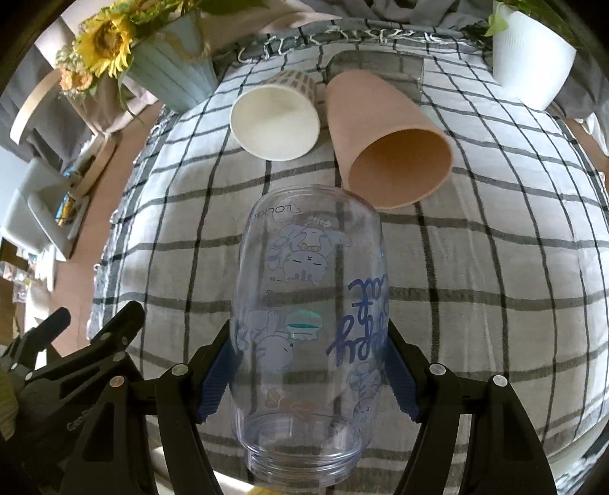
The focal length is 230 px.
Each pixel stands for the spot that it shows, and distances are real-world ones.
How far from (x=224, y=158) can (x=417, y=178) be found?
0.605 ft

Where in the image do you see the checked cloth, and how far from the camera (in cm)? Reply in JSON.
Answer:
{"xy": [475, 274], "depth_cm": 12.9}

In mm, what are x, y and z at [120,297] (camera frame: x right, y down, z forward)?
(-204, 40, 195)

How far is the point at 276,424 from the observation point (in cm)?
6.9

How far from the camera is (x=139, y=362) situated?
0.164m

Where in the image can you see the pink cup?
(385, 137)

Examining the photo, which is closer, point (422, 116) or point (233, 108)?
point (422, 116)

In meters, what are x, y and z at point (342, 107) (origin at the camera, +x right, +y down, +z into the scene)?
(0.024, -0.102, 0.130)

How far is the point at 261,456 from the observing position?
6.6 centimetres

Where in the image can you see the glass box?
(375, 70)

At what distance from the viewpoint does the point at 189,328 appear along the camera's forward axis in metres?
0.164

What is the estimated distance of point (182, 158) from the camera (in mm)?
238

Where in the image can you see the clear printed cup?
(310, 327)

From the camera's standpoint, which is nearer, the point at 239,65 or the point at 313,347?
the point at 313,347

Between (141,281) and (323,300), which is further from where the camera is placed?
(141,281)

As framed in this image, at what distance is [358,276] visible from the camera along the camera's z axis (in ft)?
0.278

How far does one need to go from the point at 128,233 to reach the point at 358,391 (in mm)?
288

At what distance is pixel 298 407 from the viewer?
0.070 m

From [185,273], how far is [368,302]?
159 mm

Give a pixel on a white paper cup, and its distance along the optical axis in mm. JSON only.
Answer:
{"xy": [274, 122], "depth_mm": 161}

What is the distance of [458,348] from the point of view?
117 millimetres

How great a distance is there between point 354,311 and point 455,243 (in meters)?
0.108
